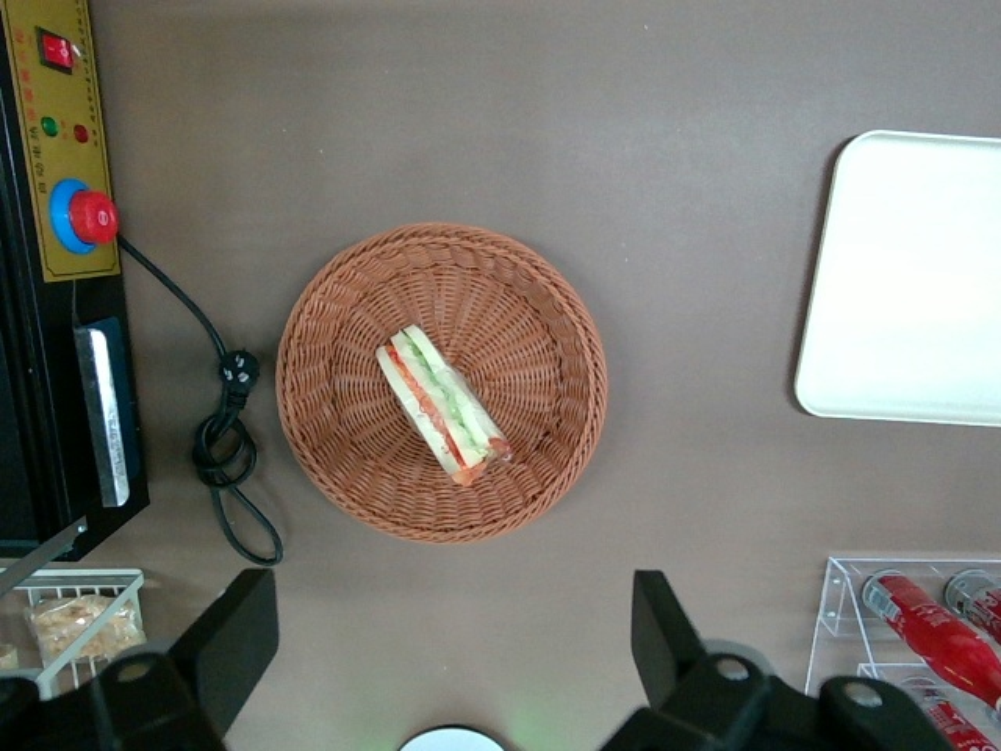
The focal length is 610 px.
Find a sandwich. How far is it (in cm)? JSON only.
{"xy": [443, 404], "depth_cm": 50.4}
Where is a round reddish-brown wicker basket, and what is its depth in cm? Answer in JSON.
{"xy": [337, 454], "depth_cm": 57.9}
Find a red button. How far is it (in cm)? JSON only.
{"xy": [96, 218], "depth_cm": 49.5}
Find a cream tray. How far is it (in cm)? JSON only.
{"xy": [923, 282], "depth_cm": 57.2}
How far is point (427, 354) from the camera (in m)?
0.53
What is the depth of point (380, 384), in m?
0.58
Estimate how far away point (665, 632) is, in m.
0.12
